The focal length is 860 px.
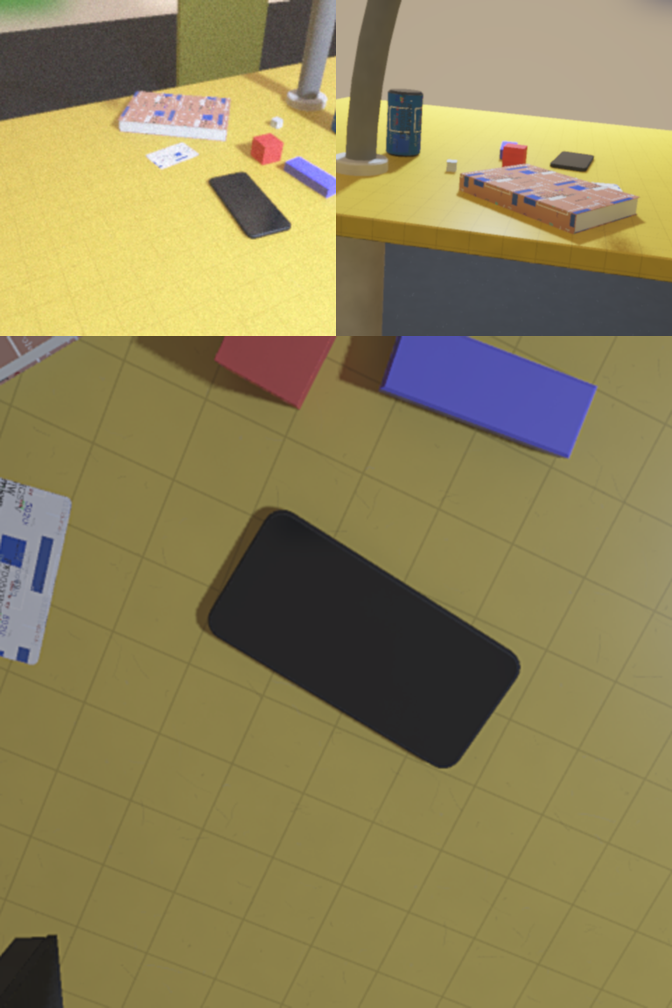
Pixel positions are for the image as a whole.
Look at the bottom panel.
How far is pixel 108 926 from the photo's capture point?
0.475 metres

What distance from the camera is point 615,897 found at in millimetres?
475

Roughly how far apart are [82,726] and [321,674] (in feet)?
0.415

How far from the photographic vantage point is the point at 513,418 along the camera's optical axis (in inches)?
15.34

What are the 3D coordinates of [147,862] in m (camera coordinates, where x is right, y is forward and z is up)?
(-0.101, 0.466, -0.103)

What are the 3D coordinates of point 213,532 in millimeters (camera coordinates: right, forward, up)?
(-60, 422, 68)

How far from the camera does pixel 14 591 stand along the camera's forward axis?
427 mm

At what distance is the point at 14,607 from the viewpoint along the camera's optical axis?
0.429 m

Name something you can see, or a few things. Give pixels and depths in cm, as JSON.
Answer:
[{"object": "phone", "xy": [361, 640], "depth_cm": 42.8}, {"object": "cube", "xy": [276, 363], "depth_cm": 36.5}, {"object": "block", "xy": [489, 389], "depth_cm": 38.6}]

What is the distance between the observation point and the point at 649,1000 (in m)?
0.491

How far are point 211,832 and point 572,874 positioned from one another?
0.198 m

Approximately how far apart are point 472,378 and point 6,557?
237 mm

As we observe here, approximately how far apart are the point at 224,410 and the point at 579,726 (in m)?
0.239

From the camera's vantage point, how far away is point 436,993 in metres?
0.488

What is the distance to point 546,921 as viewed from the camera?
47.8 centimetres
